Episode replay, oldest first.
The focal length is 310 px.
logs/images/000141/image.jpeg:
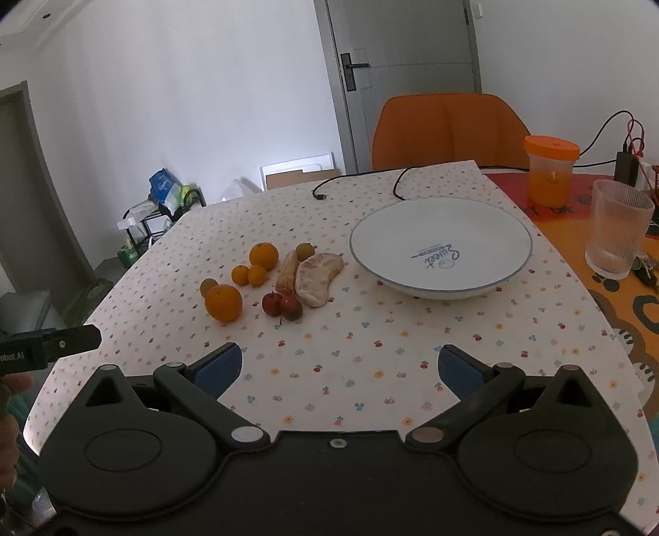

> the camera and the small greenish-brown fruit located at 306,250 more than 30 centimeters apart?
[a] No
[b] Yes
[b]
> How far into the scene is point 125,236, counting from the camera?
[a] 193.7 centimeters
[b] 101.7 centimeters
[a]
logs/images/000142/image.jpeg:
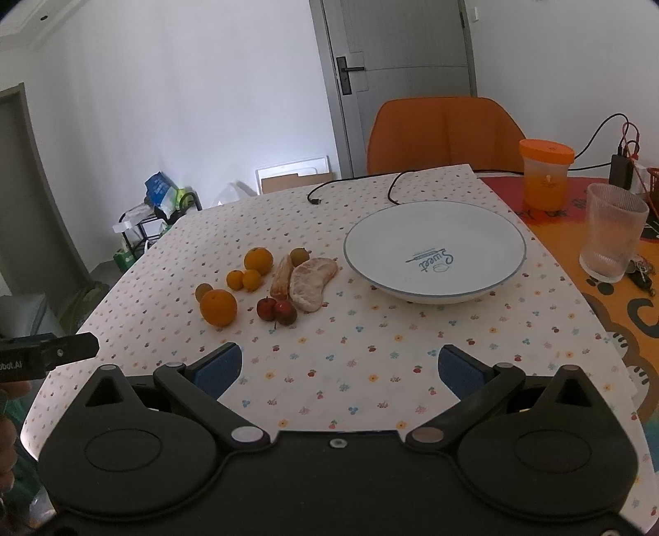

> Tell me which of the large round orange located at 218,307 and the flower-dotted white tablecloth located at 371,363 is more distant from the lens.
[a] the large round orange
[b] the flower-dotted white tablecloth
[a]
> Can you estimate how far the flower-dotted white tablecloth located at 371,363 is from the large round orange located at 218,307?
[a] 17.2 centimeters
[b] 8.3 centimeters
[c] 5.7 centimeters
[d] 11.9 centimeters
[a]
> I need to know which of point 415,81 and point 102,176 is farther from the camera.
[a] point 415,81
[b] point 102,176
[b]
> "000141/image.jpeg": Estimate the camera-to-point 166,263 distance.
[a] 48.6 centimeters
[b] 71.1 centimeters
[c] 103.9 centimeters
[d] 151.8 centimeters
[a]
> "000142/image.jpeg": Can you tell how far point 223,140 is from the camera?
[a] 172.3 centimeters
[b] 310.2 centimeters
[a]
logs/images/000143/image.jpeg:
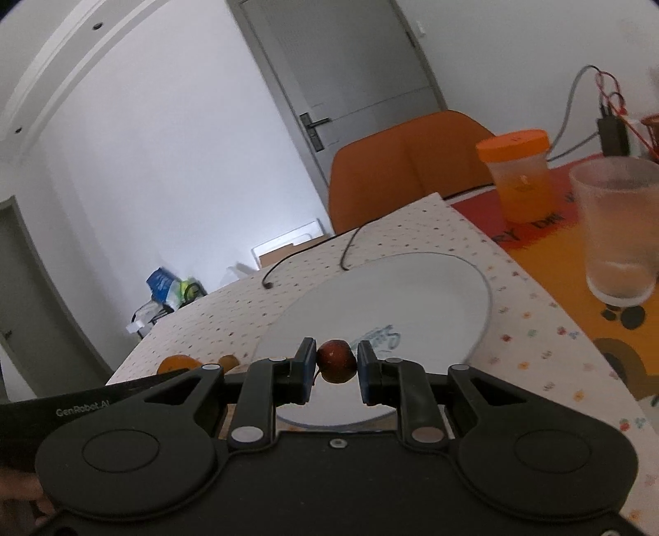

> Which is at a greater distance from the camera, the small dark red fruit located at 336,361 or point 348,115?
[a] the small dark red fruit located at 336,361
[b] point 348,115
[b]
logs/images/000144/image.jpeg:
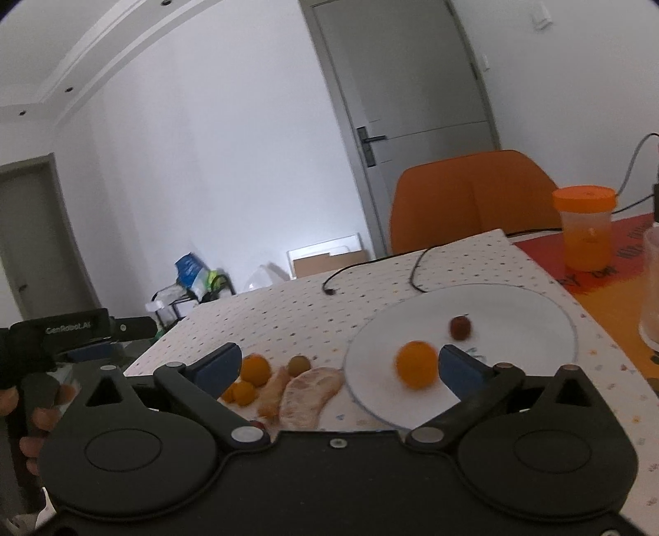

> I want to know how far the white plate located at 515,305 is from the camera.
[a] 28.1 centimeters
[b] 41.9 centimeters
[a]
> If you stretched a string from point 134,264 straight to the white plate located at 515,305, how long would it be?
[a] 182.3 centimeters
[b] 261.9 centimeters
[b]
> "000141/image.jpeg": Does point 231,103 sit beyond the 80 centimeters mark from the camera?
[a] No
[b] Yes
[b]
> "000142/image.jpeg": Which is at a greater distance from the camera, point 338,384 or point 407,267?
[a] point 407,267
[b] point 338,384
[a]
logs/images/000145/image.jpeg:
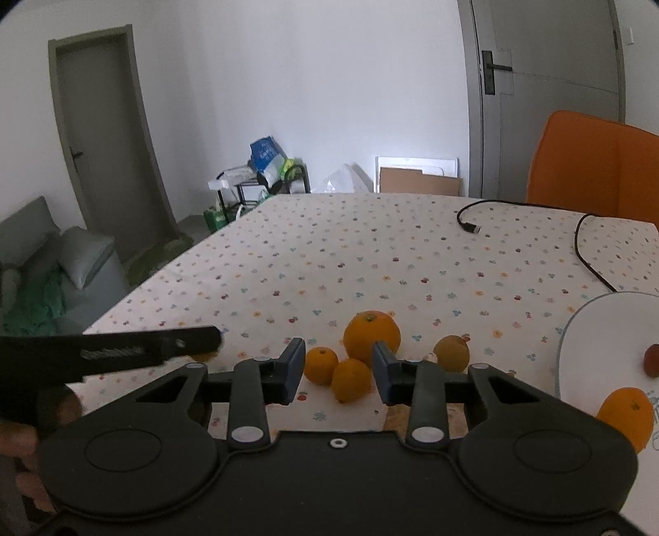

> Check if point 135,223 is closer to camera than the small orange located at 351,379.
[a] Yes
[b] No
[b]
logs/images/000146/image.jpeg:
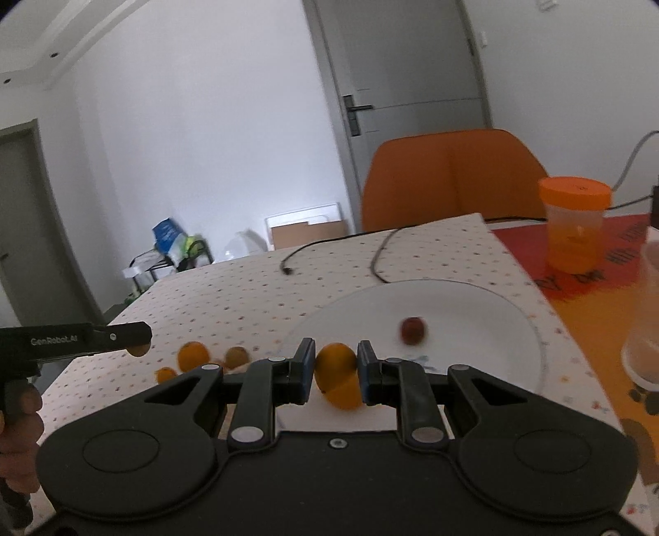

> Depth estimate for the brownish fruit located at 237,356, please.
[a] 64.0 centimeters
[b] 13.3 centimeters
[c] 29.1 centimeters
[c]
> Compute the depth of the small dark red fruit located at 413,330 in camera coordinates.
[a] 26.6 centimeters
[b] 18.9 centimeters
[a]
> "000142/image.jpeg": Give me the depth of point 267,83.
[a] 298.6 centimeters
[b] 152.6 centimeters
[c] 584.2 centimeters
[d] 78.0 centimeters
[b]
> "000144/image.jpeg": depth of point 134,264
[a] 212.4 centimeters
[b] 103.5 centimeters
[a]
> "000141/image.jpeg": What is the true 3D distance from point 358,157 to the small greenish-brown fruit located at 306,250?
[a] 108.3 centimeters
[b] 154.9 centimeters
[b]
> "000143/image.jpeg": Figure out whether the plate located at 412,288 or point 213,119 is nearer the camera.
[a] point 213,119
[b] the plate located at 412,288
[b]
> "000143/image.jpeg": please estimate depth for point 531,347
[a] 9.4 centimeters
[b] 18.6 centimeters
[b]
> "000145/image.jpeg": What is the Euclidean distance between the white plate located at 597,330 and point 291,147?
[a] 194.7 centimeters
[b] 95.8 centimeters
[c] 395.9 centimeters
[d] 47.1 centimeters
[a]
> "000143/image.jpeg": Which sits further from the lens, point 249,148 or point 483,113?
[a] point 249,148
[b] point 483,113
[a]
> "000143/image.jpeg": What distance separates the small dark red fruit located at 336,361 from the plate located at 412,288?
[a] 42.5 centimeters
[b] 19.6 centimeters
[b]
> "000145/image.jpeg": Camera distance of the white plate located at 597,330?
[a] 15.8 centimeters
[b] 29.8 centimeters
[a]
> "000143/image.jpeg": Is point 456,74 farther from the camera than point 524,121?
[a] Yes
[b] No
[a]
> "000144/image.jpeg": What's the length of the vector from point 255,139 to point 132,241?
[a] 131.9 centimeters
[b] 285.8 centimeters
[a]
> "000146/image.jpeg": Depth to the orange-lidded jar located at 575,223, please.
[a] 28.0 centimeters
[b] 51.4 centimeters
[a]
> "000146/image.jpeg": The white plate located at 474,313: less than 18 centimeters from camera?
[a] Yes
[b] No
[b]
